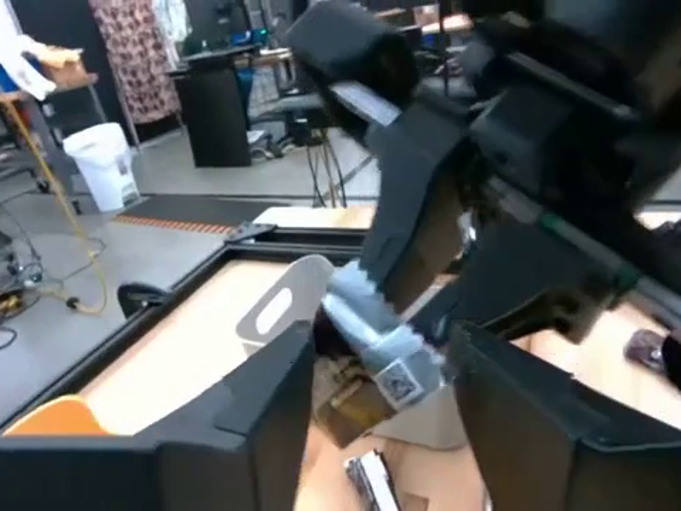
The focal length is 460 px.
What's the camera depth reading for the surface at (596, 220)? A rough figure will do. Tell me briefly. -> Close to 117 millimeters.
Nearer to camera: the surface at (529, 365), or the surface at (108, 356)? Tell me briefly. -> It's the surface at (529, 365).
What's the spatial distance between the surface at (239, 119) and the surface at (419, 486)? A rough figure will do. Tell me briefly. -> 3846 millimeters or so.
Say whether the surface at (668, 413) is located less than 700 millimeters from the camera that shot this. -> yes
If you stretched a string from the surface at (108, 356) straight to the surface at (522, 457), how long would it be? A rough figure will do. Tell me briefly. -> 505 millimeters
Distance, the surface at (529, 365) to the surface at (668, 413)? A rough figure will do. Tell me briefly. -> 332 millimeters or so.
